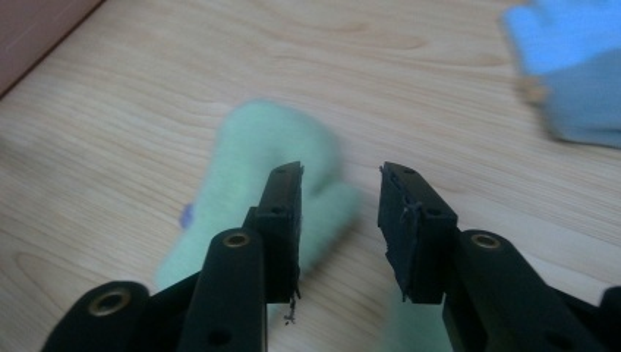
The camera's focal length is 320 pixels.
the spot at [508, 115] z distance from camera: 7.0 inches.
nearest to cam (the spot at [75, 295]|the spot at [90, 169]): The spot at [75, 295].
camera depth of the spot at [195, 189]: 7.1 inches.
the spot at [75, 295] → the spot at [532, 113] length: 10.4 inches.
